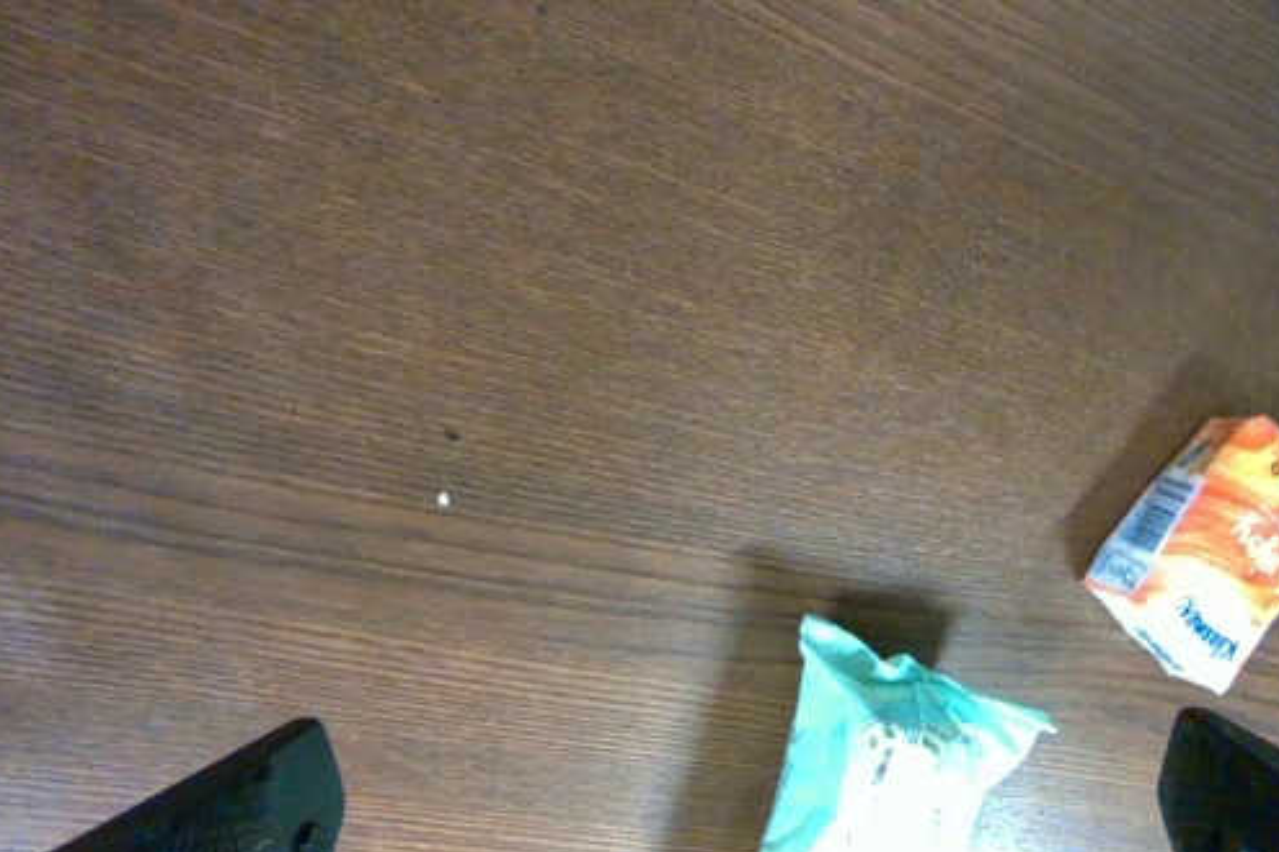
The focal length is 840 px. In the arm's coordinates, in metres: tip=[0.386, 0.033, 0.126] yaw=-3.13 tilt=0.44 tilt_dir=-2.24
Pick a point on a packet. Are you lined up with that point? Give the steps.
Packet: pixel (1205, 558)
Going straight down, the gripper lands at: (608, 532)
Offset right in the image ~ 0.178 m
Offset up in the image ~ -0.012 m
Image right, in the arm's axes = (cos(yaw), sin(yaw)) = (cos(-3.13), sin(-3.13)) = (-1.000, -0.012)
Image up, in the arm's axes = (-sin(yaw), cos(yaw)) = (0.012, -1.000)
Move = offset right * image right + offset up * image up = 0.178 * (-1.000, -0.012) + (-0.012) * (0.012, -1.000) = (-0.178, 0.010) m
Target = tip + move = (0.386, 0.033) + (-0.178, 0.010) = (0.208, 0.043) m
Length of the move = sqrt((-0.178)**2 + 0.010**2) = 0.178 m
Lined up (within 0.02 m)? 0.178 >= 0.02, so no
